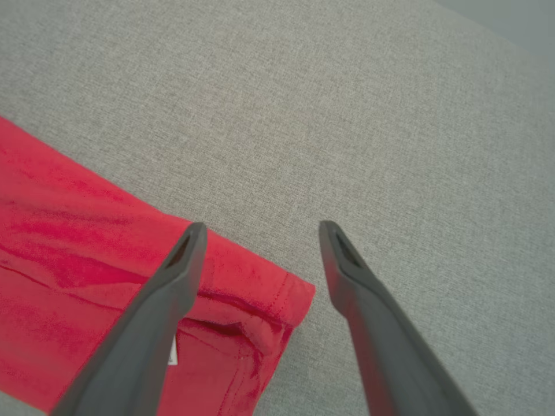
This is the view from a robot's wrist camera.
- For this photo, is the surface at (285, 160) or the red hem @ (287, 295) closer to the camera?
= red hem @ (287, 295)
- Going by depth from the camera, is the surface at (541, 288) the nearer one relative to the surface at (178, 277)?
= No
- Which is at a greater distance from the camera, the surface at (349, 189) or the surface at (281, 304)?
= surface at (349, 189)
- Looking at this photo, is the surface at (502, 352) farther from the camera than the surface at (544, 186)?
= No
- how far the surface at (544, 186) from the red hem @ (287, 295)
Report lengths in m. Number only.
= 0.252
